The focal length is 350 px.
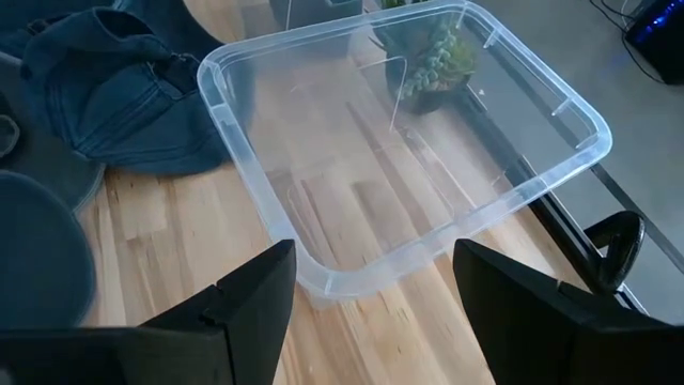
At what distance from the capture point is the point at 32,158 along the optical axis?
0.309 m

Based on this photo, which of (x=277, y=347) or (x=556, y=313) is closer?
(x=556, y=313)

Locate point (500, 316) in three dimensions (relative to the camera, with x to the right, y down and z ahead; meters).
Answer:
(0.035, 0.028, 0.079)

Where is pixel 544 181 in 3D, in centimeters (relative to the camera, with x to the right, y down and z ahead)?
(12.3, -0.7, 21.6)

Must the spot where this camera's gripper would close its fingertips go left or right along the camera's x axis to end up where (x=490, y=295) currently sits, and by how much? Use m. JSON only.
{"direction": "right", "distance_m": 0.024}

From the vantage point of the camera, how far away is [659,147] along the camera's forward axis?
1811 millimetres

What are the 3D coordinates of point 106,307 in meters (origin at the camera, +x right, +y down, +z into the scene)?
(-0.194, 0.092, 0.274)

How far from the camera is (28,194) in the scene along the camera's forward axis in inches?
10.66

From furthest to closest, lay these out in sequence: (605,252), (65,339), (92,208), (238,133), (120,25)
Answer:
(605,252) > (92,208) > (120,25) > (238,133) > (65,339)

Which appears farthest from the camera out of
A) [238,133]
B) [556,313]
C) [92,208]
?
[92,208]

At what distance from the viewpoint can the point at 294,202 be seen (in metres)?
0.349

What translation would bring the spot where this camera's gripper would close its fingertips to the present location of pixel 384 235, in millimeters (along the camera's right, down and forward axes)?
(25, 25, 238)

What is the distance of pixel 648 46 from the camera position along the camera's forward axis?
2.179 metres

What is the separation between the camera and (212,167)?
34.6cm

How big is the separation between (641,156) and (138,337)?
2.306 metres

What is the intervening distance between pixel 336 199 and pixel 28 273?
26.0 centimetres

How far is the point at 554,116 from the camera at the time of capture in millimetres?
282

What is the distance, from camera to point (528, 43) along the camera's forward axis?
2.122 meters

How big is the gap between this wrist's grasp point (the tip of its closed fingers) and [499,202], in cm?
12.2

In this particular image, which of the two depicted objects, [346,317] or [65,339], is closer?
[65,339]

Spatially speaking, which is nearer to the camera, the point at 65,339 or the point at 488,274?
the point at 65,339

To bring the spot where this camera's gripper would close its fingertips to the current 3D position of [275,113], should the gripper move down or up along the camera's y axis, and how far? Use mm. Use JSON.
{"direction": "up", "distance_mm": 84}

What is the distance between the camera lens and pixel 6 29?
0.370 meters

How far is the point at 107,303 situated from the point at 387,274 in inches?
9.61

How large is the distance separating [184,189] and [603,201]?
70.62 inches

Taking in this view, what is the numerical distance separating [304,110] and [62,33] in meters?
0.188

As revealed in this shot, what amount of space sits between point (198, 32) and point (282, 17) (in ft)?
0.333
